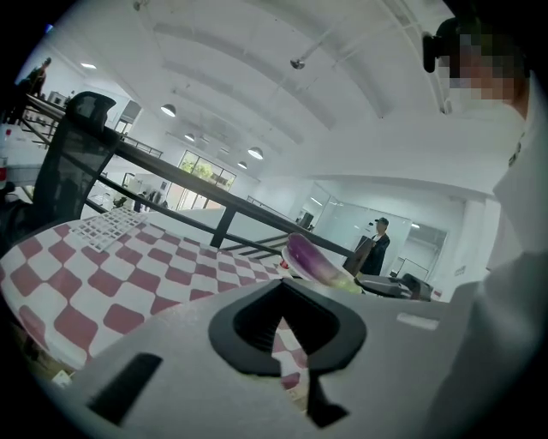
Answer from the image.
Input: Along the viewing direction, how far away is point (184, 248), in m?
Output: Around 0.50 meters.
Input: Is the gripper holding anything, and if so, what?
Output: No, the black gripper's jaws appear to be open with nothing held between them.
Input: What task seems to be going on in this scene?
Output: Someone seems to be using a gripper device at a table with a checkered cloth, probably to pick up or move an item.
Input: In this picture, how far from the camera is the eggplant @ (312, 258), in m?
Output: Around 0.22 meters.
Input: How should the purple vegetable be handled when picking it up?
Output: Grip it gently to avoid bruising
